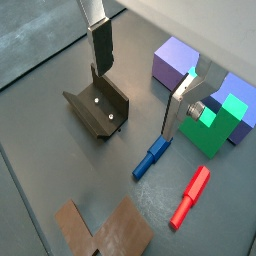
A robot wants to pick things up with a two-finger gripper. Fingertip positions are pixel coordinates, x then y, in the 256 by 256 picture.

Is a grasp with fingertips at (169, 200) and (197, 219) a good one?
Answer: Yes

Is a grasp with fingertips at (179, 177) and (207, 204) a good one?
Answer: Yes

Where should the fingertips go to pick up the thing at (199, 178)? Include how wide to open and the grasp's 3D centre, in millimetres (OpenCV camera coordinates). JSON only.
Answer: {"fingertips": [[178, 186], [200, 210]], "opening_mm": 45, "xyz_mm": [113, 93, 274]}

